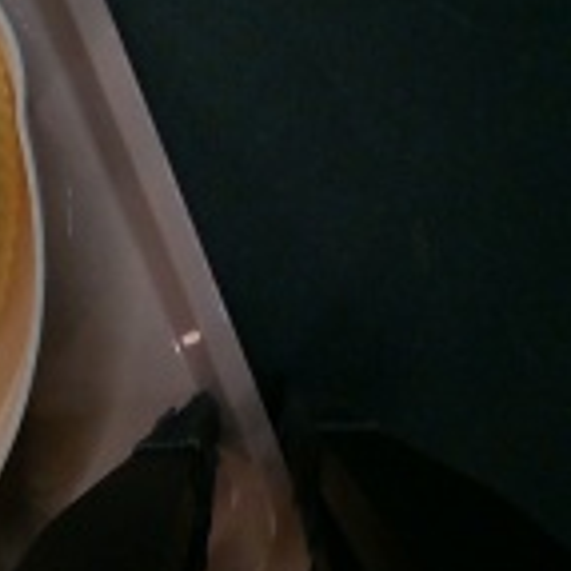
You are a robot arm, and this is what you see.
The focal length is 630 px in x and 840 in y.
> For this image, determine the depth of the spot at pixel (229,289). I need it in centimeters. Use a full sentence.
From where the picture was taken, the spot at pixel (229,289) is about 14.6 cm away.
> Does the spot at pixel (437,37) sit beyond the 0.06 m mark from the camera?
Yes
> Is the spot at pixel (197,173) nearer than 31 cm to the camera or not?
Yes
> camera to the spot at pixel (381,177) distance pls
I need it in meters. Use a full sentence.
The z-distance from the camera to the spot at pixel (381,177) is 0.150 m.
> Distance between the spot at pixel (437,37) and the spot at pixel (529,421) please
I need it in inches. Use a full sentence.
Taking depth into account, the spot at pixel (437,37) and the spot at pixel (529,421) are 3.0 in apart.
